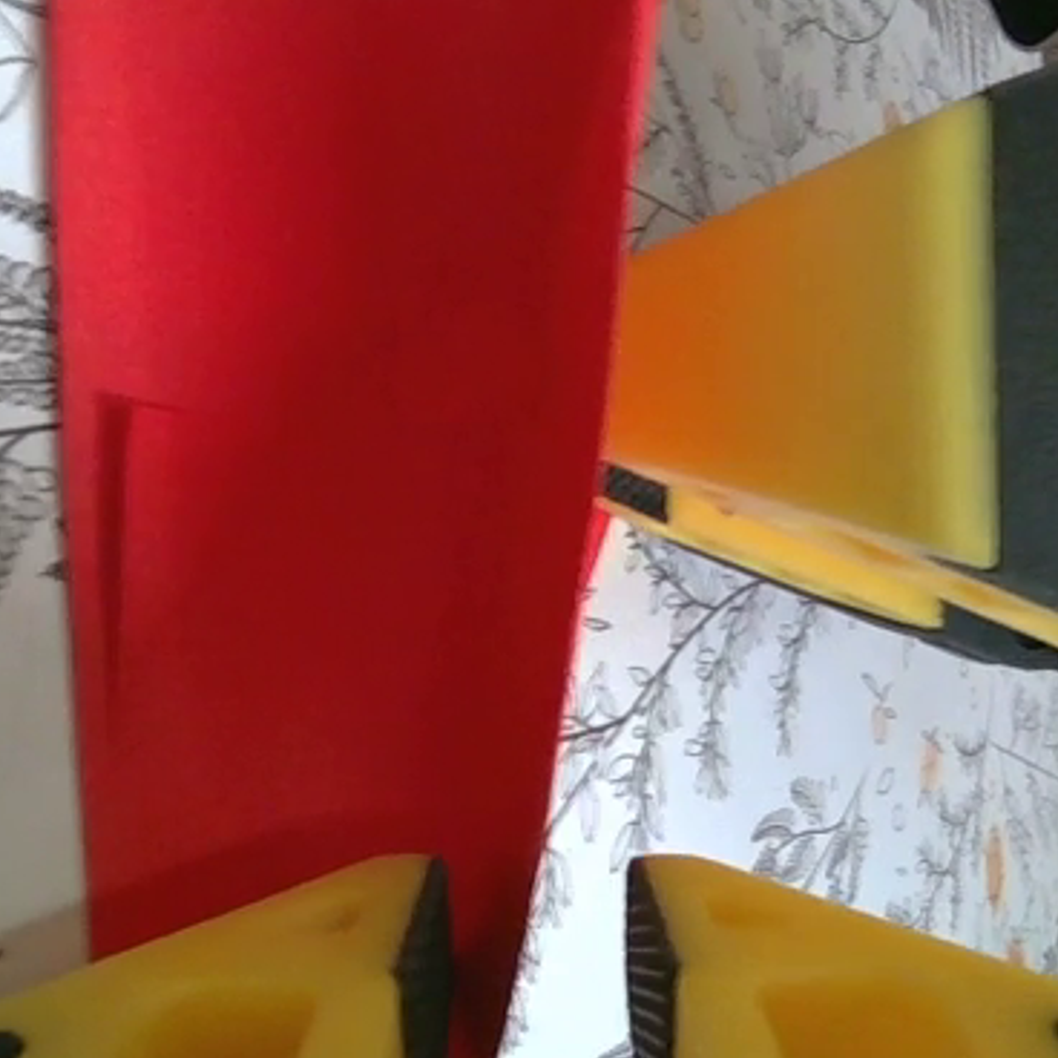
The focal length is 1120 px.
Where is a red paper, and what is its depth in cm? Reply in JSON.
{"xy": [349, 30], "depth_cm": 10.3}
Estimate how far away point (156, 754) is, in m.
0.09
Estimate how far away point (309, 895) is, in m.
0.08
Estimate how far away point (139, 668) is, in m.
0.09
